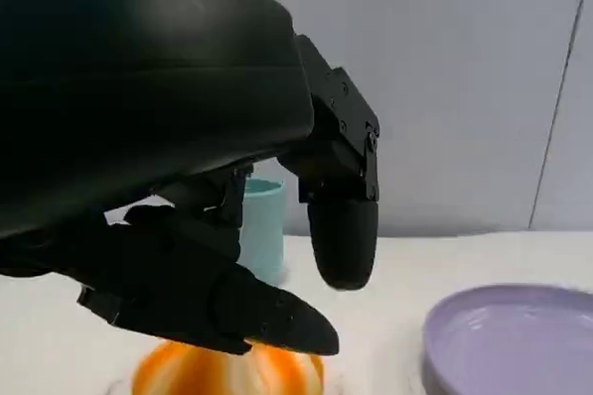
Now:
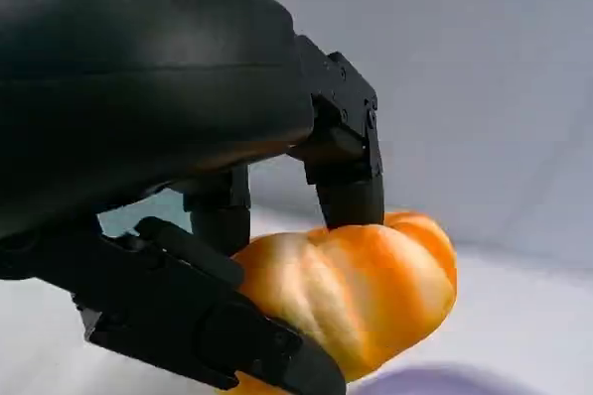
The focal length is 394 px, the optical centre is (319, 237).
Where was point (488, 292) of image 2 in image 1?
[527, 251]
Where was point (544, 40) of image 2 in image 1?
[506, 47]
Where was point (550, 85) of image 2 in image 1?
[523, 79]
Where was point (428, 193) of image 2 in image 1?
[452, 189]
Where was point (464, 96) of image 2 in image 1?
[458, 104]
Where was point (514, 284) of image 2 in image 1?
[549, 244]
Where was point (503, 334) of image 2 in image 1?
[550, 274]
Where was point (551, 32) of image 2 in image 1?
[509, 40]
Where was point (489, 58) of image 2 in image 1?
[468, 71]
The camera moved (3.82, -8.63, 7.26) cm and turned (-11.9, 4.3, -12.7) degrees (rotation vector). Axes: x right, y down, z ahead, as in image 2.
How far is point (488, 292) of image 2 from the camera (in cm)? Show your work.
In image 1: (527, 251)
Lens distortion: small
With the camera's turn undone = (527, 251) rotated by (11.9, -4.3, 12.7) degrees = (492, 211)
Parallax in y = 211 - 292 = -81 px
Pixels from centre = 211 - 237 = -26 px
Depth = (focal length * move down - pixels from centre * move ahead) / parallax = (394 * (-8.63) - (-26) * 7.26) / (-81) = (-3400.22 - (-188.76)) / (-81) = -3211.46 / (-81) = 39.6 cm
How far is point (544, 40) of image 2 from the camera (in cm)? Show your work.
In image 1: (506, 47)
Lens distortion: small
With the camera's turn undone = (506, 47) rotated by (11.9, -4.3, 12.7) degrees = (540, -6)
Parallax in y = -6 - 40 = -46 px
Pixels from centre = -6 - 237 = -243 px
Depth = (focal length * move down - pixels from centre * move ahead) / parallax = (394 * (-8.63) - (-243) * 7.26) / (-46) = (-3400.22 - (-1764.18)) / (-46) = -1636.04 / (-46) = 35.6 cm
